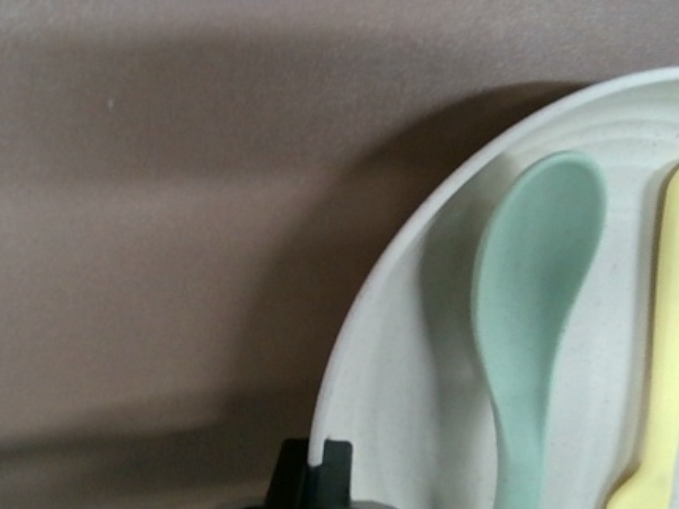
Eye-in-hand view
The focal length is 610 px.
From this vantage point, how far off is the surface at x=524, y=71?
160 mm

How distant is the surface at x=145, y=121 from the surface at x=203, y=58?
19 mm

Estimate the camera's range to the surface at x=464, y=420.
174 mm

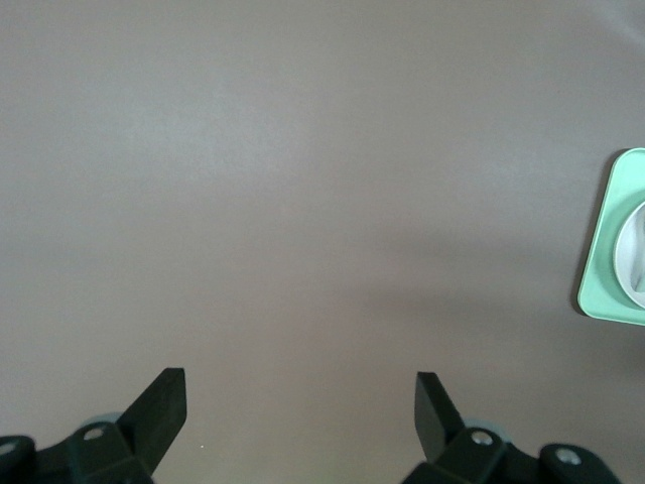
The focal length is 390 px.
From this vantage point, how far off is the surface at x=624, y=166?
584 mm

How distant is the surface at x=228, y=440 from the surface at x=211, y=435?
30 mm

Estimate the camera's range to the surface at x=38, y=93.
582 mm

